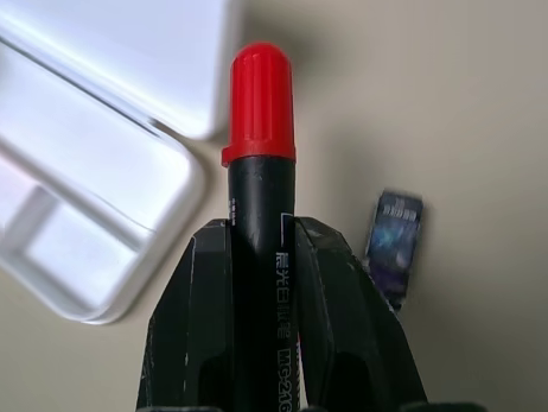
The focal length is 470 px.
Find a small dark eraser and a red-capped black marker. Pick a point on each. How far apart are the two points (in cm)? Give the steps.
Small dark eraser: at (395, 243), depth ~ 18.6 cm
Red-capped black marker: at (263, 185), depth ~ 11.7 cm
Difference in the image plane ~ 6.1 cm
Depth difference = 18.6 - 11.7 = 6.9 cm
Distance = sqrt(difference in the image plane**2 + depth difference**2) = sqrt(6.1**2 + 6.9**2) = 9.2 cm
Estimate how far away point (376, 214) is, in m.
0.191
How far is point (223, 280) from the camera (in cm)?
9.6
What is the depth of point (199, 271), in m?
0.100
